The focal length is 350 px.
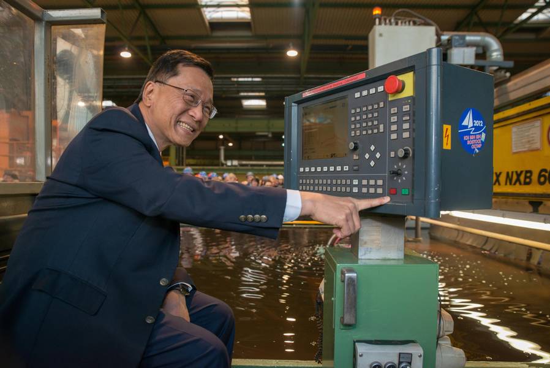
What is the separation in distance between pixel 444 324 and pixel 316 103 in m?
0.83

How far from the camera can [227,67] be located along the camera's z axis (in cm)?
903

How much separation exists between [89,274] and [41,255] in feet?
0.43

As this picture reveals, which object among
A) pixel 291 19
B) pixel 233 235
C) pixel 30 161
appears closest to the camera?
pixel 30 161

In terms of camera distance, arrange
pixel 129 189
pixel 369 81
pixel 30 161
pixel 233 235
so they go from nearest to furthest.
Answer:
pixel 129 189
pixel 369 81
pixel 30 161
pixel 233 235

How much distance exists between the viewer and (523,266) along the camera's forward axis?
271 cm

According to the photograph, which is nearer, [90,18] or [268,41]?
[90,18]

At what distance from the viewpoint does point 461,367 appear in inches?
41.8

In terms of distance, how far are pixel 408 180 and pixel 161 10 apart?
23.4 ft

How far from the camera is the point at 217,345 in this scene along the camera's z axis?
0.90 meters

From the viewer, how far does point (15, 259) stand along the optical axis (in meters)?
0.88

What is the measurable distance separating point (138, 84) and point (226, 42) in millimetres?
2639

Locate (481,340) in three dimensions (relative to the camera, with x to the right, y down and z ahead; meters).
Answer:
(0.97, 0.73, 1.63)

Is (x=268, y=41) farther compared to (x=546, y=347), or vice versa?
(x=268, y=41)

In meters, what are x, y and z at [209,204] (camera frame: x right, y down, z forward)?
(-0.16, 0.05, 0.82)

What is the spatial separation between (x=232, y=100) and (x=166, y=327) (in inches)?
454

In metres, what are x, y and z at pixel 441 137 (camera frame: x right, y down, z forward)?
(0.42, -0.12, 0.87)

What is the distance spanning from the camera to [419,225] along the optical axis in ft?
13.1

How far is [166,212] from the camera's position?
808 mm

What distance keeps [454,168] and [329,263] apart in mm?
479

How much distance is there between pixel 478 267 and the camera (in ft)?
9.07

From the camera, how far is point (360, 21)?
22.6 feet

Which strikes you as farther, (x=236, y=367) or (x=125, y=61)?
(x=125, y=61)
